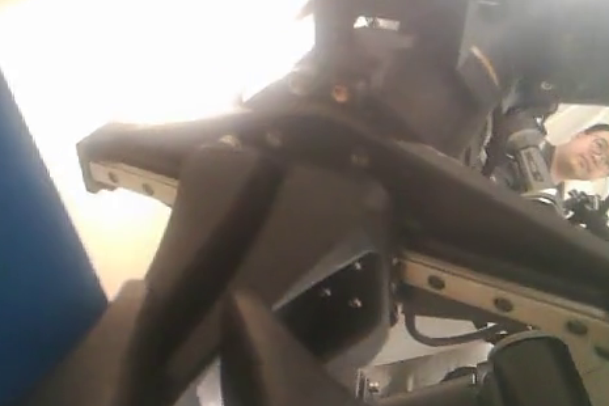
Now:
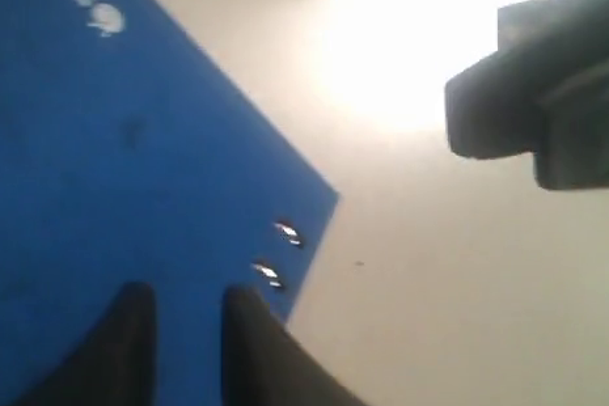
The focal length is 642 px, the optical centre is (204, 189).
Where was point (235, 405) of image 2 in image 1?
on the gripper
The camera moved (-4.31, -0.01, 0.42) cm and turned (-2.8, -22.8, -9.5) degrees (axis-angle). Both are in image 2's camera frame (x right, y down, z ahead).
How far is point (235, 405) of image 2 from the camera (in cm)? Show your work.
In image 1: it moves with the camera, so can't triangulate
Estimated depth ≈ 10.2 cm
